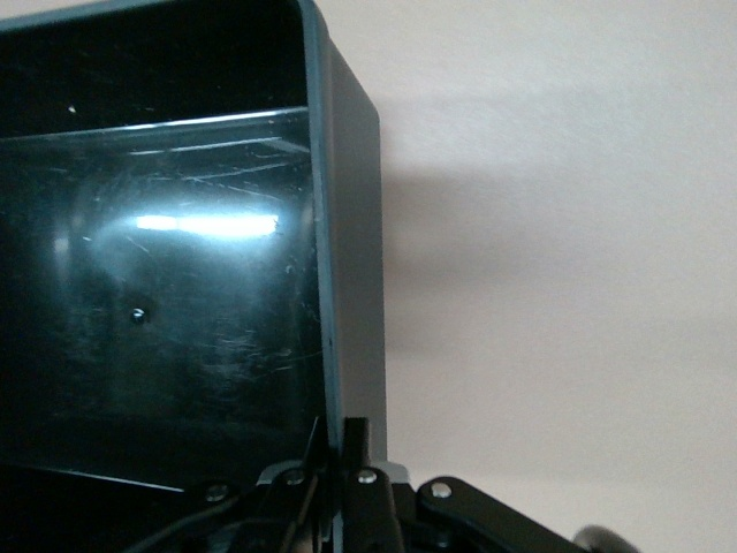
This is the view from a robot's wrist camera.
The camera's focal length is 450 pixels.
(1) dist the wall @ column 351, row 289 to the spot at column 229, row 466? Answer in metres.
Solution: 0.185 m
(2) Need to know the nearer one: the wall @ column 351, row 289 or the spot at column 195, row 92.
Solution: the wall @ column 351, row 289
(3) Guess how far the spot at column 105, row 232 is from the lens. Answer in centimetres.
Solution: 26.9 cm
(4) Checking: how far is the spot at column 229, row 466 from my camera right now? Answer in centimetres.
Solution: 27.5 cm
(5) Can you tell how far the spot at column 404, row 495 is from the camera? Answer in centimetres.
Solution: 11.6 cm
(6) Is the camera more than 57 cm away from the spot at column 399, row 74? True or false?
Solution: false
